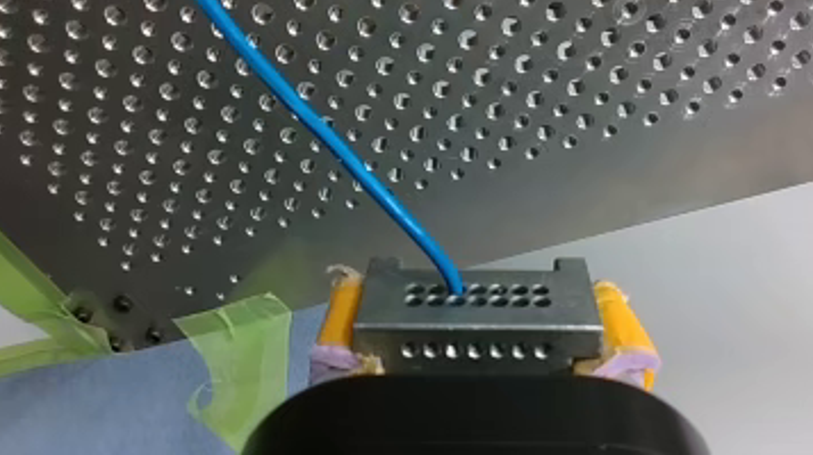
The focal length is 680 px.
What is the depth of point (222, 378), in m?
0.441
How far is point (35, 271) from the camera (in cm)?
39.6
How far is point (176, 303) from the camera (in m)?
0.416
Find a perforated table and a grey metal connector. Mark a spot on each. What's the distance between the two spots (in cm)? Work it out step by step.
Perforated table: at (670, 46), depth ≈ 31.0 cm
Grey metal connector: at (474, 328), depth ≈ 11.4 cm
Gap in the image plane ≈ 12.8 cm
Depth gap = 31.0 − 11.4 = 19.6 cm
Distance = √(gap in the image plane² + depth gap²) = √(12.8² + 19.6²) = 23.4 cm
